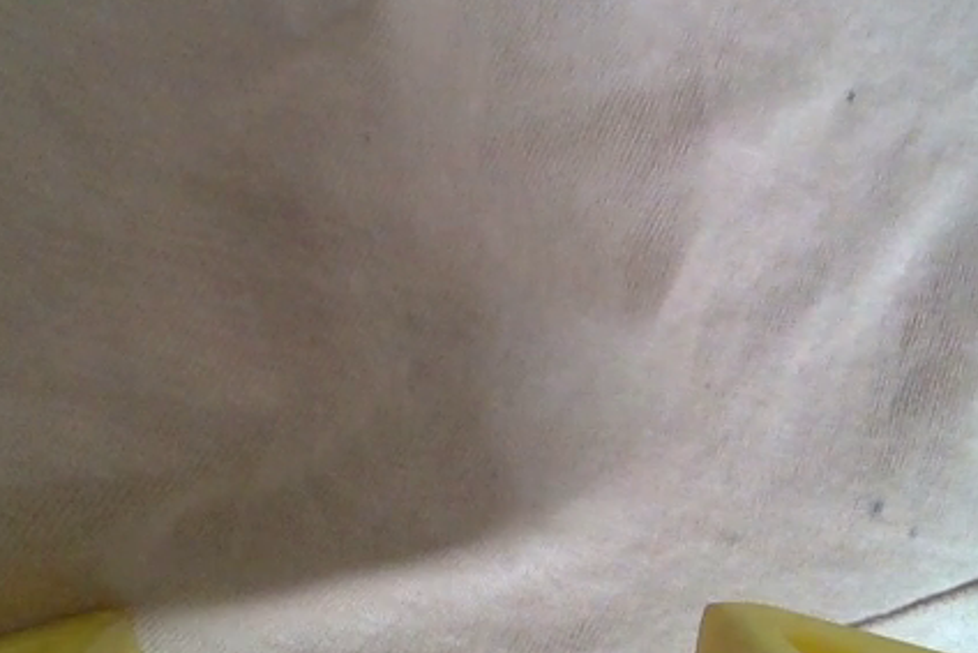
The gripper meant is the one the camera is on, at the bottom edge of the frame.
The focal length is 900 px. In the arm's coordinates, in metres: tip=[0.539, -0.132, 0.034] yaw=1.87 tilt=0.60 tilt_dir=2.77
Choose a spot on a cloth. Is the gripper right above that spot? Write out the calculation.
Cloth: pixel (409, 231)
Spot straight below the gripper: (369, 610)
Gap right in the image ~ 0.006 m
Gap up in the image ~ 0.045 m
Image right, in the arm's axes = (cos(yaw), sin(yaw)) = (cos(1.87), sin(1.87)) = (-0.295, 0.956)
Image up, in the arm's axes = (-sin(yaw), cos(yaw)) = (-0.956, -0.295)
Move = gap right * image right + gap up * image up = 0.006 * (-0.295, 0.956) + 0.045 * (-0.956, -0.295) = (-0.045, -0.008) m
New position = tip + move = (0.539, -0.132) + (-0.045, -0.008) = (0.494, -0.140) m
Distance to move = sqrt((-0.045)**2 + (-0.008)**2) = 0.046 m
Lined up (within 0.02 m)? 0.046 >= 0.02, so no
